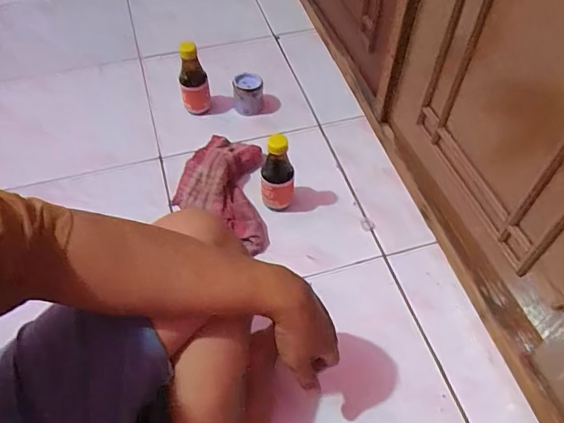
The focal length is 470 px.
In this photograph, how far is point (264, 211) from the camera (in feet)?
2.628

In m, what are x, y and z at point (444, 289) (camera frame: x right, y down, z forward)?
(0.242, 0.116, 0.701)

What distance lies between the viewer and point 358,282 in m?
0.701

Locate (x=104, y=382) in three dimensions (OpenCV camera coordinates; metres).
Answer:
(-0.171, 0.165, 0.453)

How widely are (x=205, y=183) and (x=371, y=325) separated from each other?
363 millimetres

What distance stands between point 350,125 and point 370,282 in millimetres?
347

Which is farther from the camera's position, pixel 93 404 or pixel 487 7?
pixel 487 7

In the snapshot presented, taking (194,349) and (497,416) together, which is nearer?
(194,349)

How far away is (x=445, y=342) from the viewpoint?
26.29 inches

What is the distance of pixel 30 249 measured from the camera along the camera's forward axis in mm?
381

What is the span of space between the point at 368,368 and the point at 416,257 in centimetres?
19.5

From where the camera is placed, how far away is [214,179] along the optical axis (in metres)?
0.797

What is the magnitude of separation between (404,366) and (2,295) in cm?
48.7

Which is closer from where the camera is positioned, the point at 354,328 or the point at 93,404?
the point at 93,404

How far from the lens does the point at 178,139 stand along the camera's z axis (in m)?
1.406

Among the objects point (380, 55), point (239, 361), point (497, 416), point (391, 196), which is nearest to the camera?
point (239, 361)

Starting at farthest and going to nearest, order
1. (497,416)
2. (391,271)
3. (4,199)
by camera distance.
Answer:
(391,271), (497,416), (4,199)

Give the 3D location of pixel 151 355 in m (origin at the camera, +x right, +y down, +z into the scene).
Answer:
(-0.126, 0.140, 0.456)

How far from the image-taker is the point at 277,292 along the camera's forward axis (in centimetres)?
45.7

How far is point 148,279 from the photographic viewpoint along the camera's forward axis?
0.436 metres

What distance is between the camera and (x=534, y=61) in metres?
0.653

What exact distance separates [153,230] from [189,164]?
40.2 cm

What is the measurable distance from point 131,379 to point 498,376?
0.470m
